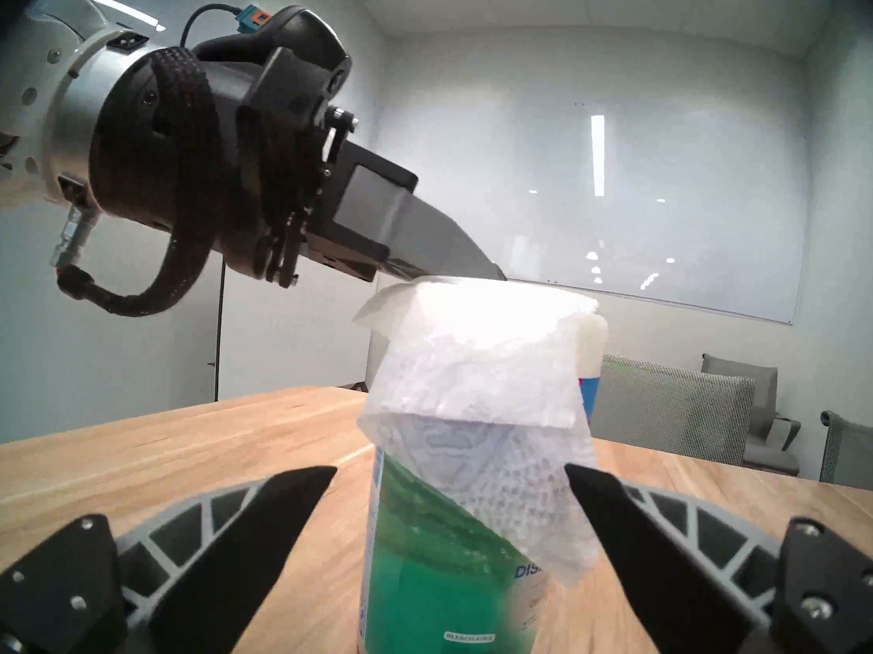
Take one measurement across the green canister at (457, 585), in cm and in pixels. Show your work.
True size ~ 9.0 cm
Endpoints: (363, 576), (544, 595)
Size in pixels = sqrt((544 - 363)**2 + (595 - 576)**2) = 182 px
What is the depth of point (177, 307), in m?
1.66
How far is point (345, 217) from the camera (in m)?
0.14
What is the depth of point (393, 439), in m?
0.13
